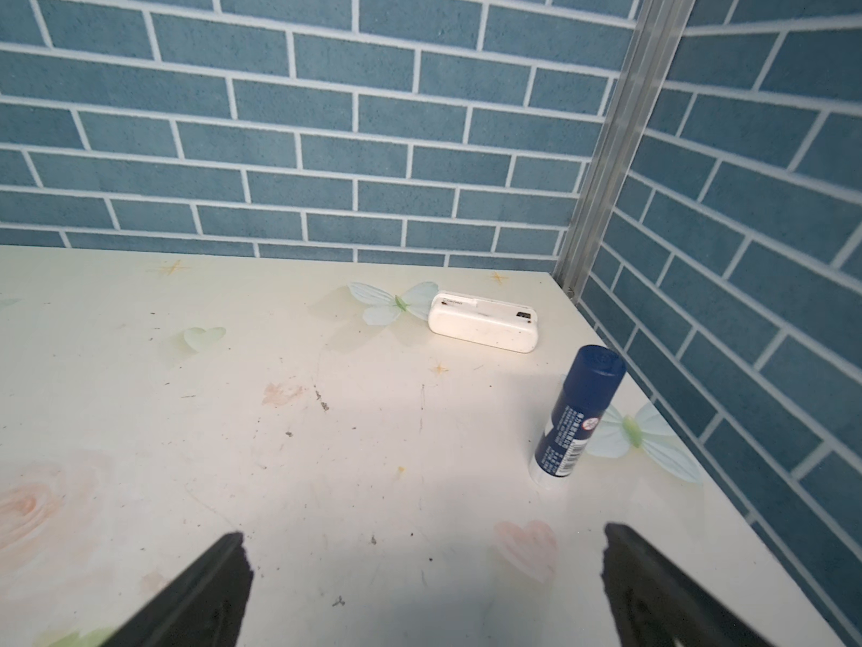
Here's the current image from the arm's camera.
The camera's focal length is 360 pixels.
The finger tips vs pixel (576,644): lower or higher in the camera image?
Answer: higher
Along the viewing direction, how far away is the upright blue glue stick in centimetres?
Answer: 20.5
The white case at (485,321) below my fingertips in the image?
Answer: no
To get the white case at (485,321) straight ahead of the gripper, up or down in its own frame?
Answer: down
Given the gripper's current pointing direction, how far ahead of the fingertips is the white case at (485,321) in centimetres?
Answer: 25.2
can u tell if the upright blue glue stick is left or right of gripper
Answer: right
